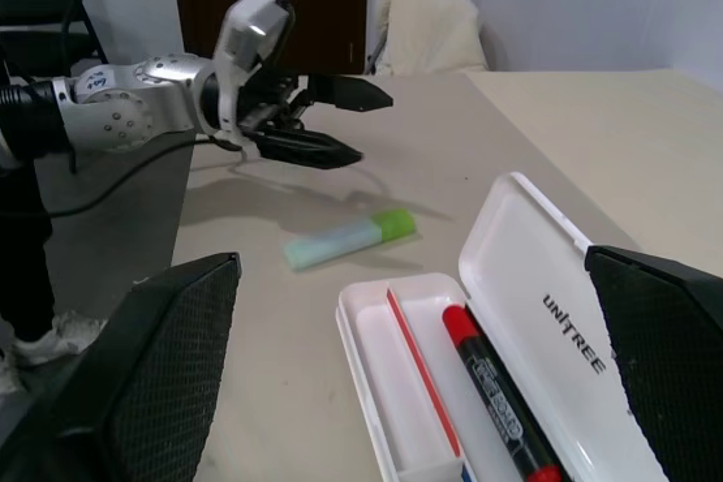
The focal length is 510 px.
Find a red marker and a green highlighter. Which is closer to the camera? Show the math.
Red marker: pixel (499, 392), depth ≈ 29.4 cm
Green highlighter: pixel (308, 252), depth ≈ 40.6 cm
Depths: 29.4 < 40.6
Answer: red marker
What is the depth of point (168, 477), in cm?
6.7
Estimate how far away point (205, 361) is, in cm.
8.2
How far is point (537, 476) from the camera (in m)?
0.256
